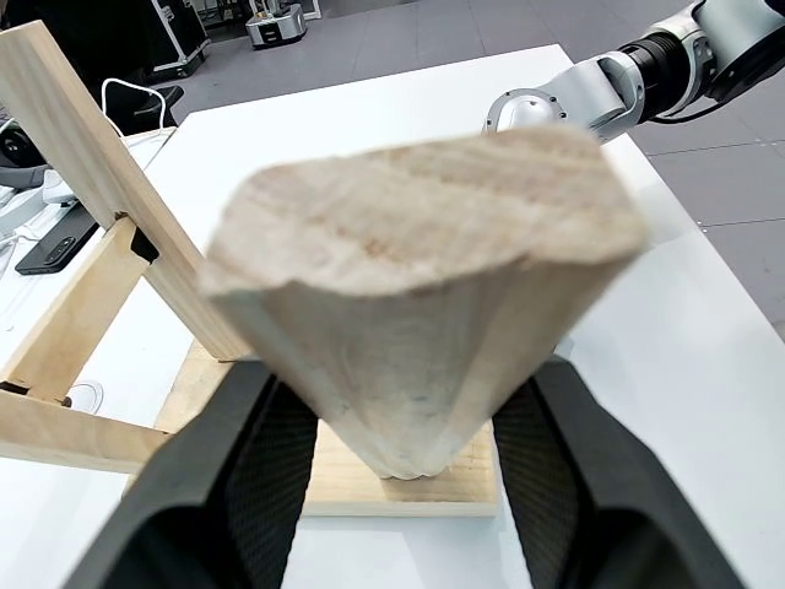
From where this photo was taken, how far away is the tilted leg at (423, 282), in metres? 0.04
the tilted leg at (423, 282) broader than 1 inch Yes.
